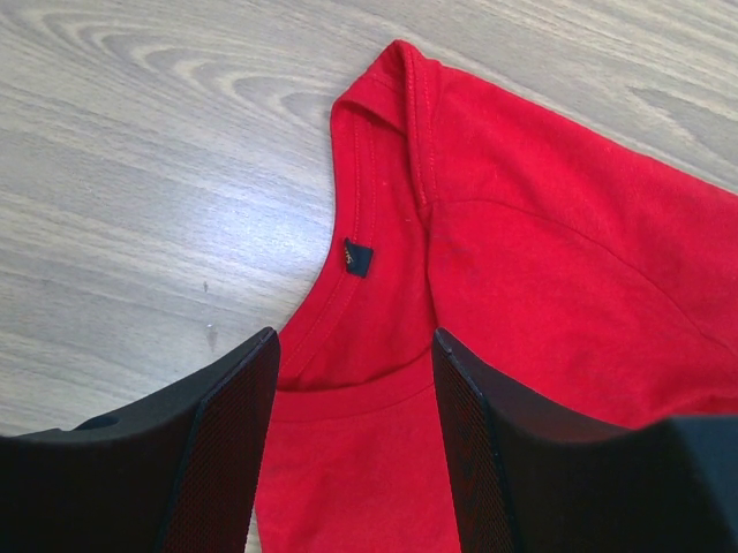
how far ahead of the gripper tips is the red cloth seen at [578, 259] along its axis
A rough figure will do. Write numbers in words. nine centimetres
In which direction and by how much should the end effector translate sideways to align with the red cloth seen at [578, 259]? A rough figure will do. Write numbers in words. right: twelve centimetres
